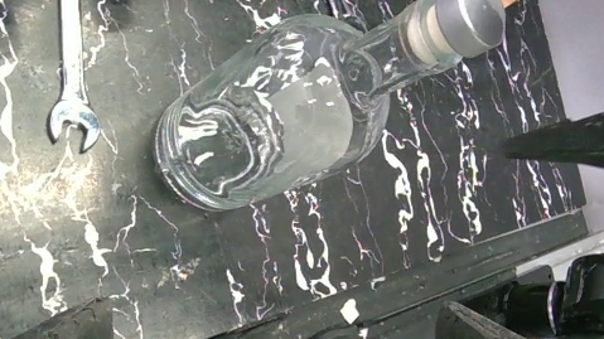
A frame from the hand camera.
If the bottle near [276, 121] were packed so it is in the same image column as the silver cap near [469, 11], would that mean pushing it left? No
A person faces the camera. To push the bottle near [276, 121] toward the silver cap near [469, 11], which way should they slide it, their left or right? Left
